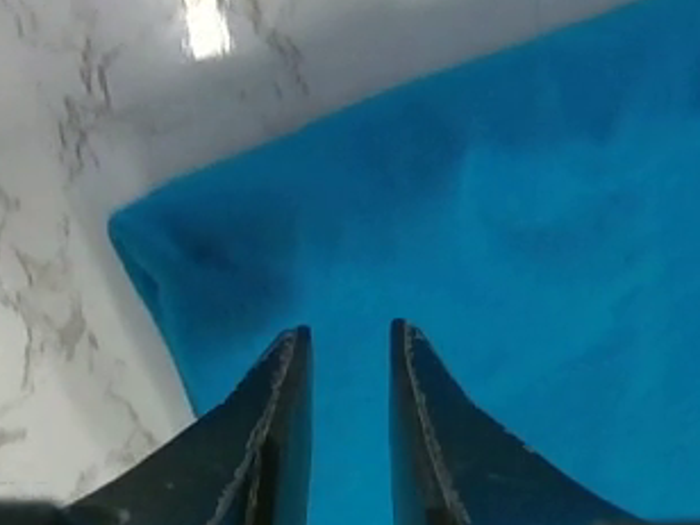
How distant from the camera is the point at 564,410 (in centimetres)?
24.3

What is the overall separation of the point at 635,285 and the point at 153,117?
5.22 inches

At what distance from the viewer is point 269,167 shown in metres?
0.162

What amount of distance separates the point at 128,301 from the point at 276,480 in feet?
0.353

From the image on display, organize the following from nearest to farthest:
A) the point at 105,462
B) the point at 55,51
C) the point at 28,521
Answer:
the point at 28,521
the point at 55,51
the point at 105,462

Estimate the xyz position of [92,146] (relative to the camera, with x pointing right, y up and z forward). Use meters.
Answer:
(-0.048, 0.021, 0.164)

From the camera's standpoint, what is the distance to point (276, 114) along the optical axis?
6.97 inches

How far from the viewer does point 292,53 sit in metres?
0.172

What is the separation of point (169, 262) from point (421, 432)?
73 mm

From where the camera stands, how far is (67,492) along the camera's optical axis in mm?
203

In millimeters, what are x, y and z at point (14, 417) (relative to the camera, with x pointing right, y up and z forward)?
(-70, -32, 187)

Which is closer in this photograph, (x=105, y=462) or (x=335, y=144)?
(x=335, y=144)

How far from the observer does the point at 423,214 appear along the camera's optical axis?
169 millimetres

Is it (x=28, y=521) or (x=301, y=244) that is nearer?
(x=28, y=521)

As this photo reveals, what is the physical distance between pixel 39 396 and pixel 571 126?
12.2 cm

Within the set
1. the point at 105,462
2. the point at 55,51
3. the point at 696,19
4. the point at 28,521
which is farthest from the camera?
the point at 105,462

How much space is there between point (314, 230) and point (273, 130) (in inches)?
1.11

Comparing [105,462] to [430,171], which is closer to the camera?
[430,171]

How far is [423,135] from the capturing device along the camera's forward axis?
0.166 meters

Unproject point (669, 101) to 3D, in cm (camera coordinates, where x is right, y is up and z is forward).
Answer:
(6.3, 3.2, 17.5)

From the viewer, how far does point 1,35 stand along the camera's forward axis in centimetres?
14.7

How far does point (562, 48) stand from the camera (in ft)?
0.576

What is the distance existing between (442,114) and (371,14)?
2.6cm
